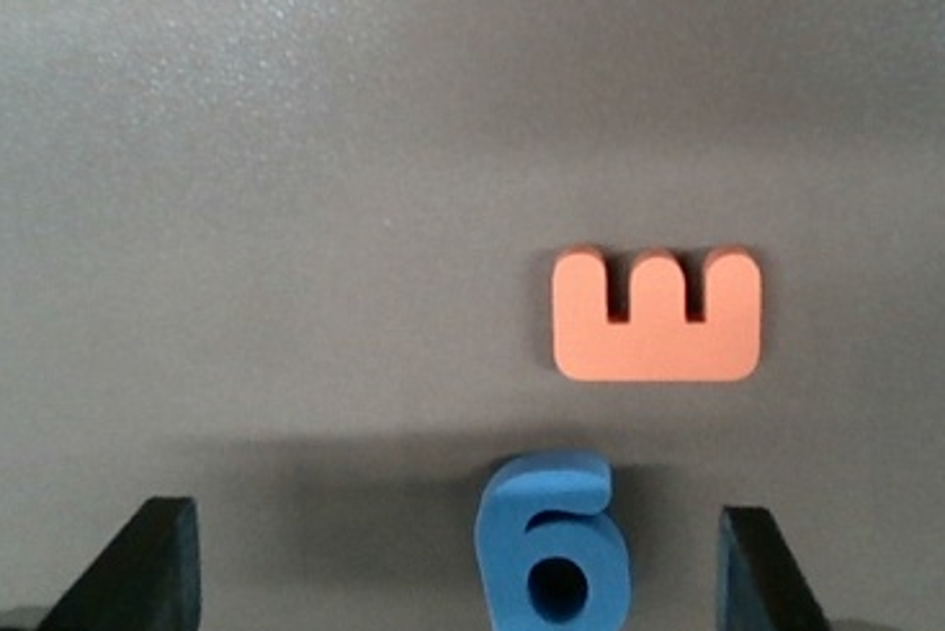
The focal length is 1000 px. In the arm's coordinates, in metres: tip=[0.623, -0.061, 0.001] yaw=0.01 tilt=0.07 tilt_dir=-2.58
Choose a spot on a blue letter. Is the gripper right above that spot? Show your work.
Blue letter: at (549, 555)
Where the gripper would land: (461, 548)
Error right in the picture ≈ 0.015 m
Error up in the picture ≈ 0.002 m
Picture right, in the arm's axes = (cos(yaw), sin(yaw)) = (cos(0.01), sin(0.01)) = (1.000, 0.010)
Picture up, in the arm's axes = (-sin(yaw), cos(yaw)) = (-0.010, 1.000)
Move = error right · picture right + error up · picture up = 0.015 · (1.000, 0.010) + 0.002 · (-0.010, 1.000) = (0.015, 0.002) m
Goal = tip + move = (0.623, -0.061) + (0.015, 0.002) = (0.638, -0.059) m
Distance to move = √(0.015² + 0.002²) = 0.015 m
Lined up (within 0.02 m)? 0.015 < 0.02, so yes
